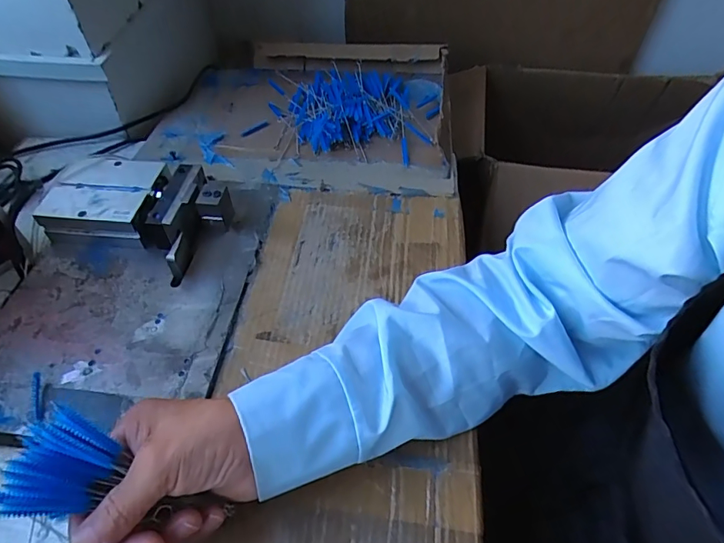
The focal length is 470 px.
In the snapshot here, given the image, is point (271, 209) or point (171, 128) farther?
point (171, 128)

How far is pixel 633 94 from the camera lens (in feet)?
2.962

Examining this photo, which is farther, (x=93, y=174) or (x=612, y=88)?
(x=612, y=88)

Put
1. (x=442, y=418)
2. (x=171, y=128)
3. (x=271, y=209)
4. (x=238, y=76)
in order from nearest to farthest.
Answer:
(x=442, y=418) → (x=271, y=209) → (x=171, y=128) → (x=238, y=76)

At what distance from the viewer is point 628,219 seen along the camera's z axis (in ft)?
0.956

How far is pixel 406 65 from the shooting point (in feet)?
2.346

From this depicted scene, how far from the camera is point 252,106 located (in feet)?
2.231

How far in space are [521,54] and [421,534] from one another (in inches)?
33.24

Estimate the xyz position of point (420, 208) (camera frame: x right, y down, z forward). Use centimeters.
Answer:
(6.4, -7.1, 52.6)

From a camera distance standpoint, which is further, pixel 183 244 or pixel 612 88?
pixel 612 88

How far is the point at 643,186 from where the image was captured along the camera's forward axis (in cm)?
29.3

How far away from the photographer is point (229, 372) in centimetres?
39.1

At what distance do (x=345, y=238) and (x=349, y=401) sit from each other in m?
0.226

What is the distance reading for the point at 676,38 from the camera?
0.882 meters

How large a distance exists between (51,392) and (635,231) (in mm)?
445

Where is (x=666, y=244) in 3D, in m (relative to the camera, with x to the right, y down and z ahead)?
(0.164, -0.015, 0.263)

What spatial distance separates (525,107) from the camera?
0.939 meters

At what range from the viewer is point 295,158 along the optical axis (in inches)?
22.73

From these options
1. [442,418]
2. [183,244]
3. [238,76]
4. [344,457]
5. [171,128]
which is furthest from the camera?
[238,76]

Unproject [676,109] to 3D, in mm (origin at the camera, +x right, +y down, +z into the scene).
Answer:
(594, -308, 916)

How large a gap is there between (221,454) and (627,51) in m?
0.989

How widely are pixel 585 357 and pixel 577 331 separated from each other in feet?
0.073

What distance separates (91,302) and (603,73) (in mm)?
935
